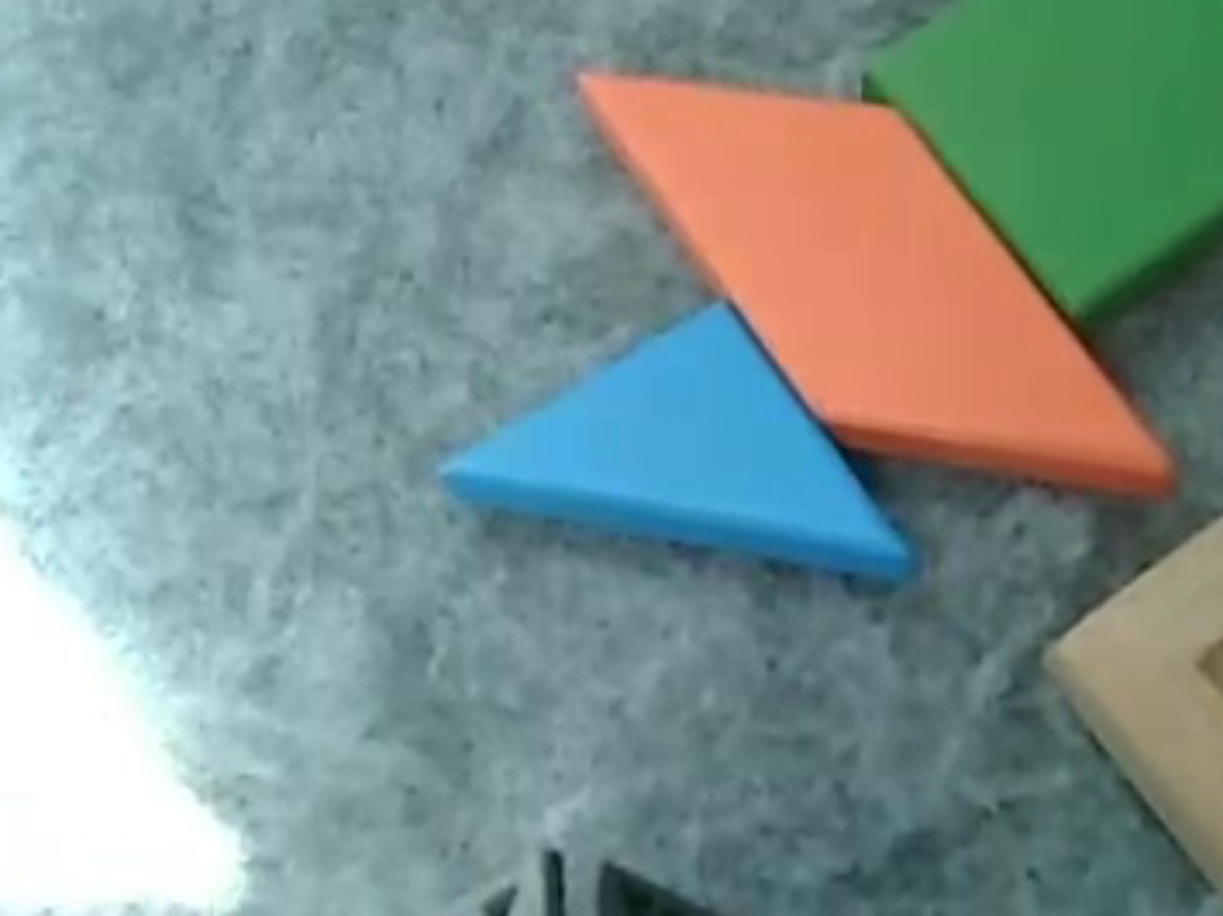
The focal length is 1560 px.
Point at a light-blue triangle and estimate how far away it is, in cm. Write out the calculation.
Position in the image: (683, 456)
Edges: (672, 543), (714, 306)
Span in the image = √((714 - 672)² + (543 - 306)²) = 241 px
Actual span ≈ 2.2 cm
Distance from the camera = focal length · actual span / span in the image = 1560 · 2.2 / 241 = 14.2 cm
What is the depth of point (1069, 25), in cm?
14.5
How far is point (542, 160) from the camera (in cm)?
15.5
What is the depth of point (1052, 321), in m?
0.140
